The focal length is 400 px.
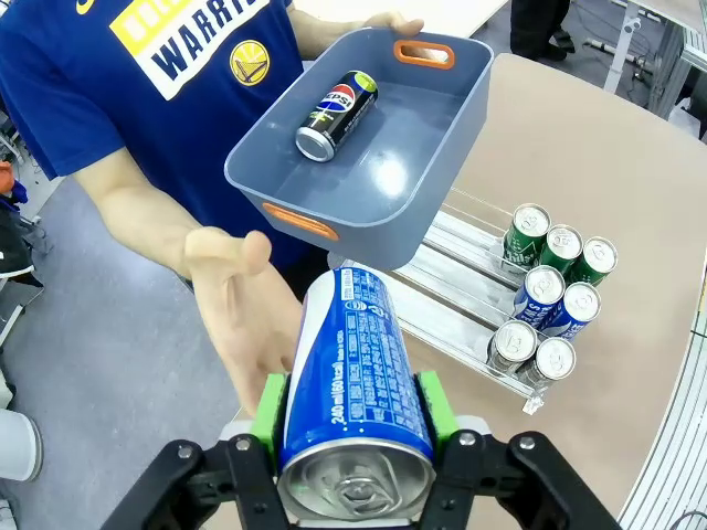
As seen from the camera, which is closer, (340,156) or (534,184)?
(340,156)

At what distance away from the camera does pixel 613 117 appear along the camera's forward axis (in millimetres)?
716

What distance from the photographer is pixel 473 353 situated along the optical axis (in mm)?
565

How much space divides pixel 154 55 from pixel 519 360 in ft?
1.90

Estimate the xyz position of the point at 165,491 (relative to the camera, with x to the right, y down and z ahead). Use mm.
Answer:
(-47, 55, 80)

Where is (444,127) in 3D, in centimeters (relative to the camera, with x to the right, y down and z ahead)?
(10.8, -17.1, 45.5)

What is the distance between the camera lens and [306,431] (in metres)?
0.10

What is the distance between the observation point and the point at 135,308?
176.7cm

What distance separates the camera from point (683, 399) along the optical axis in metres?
0.57

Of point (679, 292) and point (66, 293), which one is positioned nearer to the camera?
point (679, 292)

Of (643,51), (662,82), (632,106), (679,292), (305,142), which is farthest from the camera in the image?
(643,51)

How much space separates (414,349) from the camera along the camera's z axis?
0.59 meters

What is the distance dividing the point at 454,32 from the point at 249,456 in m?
1.12

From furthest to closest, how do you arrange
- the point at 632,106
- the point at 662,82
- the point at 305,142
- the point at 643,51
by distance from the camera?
the point at 643,51
the point at 662,82
the point at 632,106
the point at 305,142

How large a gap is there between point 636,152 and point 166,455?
36.02 inches

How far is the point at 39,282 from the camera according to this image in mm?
1875

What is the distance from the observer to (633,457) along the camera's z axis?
45.0 cm

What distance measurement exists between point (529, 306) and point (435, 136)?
240 mm

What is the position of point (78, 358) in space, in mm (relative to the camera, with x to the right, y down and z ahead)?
(-1438, 469, 1687)

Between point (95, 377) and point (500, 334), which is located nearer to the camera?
point (500, 334)

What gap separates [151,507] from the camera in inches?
2.90

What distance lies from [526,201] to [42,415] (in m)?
2.37

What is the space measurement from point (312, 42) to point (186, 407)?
1.49 metres
